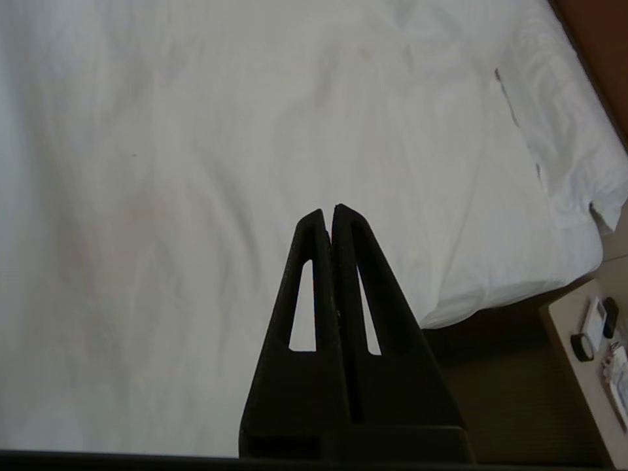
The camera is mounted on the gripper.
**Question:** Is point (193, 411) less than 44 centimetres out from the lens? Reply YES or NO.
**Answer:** YES

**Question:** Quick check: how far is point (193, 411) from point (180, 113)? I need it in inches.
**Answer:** 6 inches

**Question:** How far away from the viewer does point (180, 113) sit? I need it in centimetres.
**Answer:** 21 centimetres

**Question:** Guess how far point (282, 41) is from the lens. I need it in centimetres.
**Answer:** 29 centimetres

